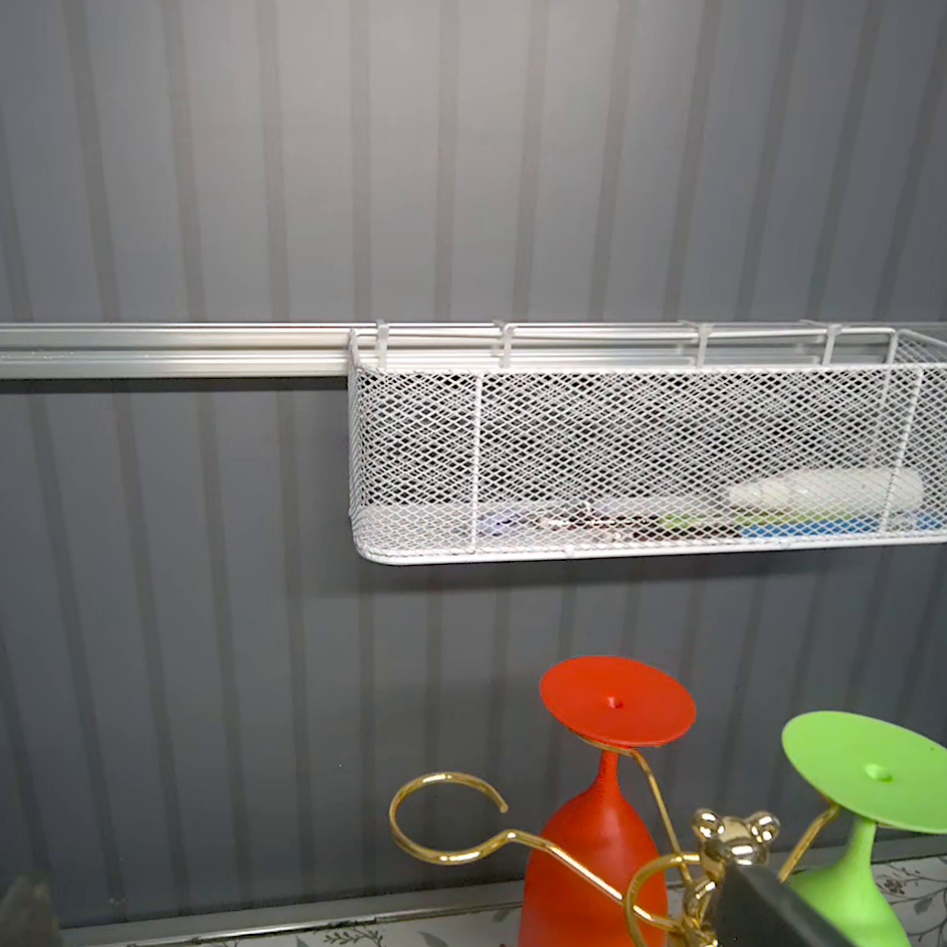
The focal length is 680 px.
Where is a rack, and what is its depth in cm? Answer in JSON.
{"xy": [532, 439], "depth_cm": 38.2}
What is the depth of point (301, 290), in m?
0.464
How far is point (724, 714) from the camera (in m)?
0.624
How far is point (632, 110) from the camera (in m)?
0.449
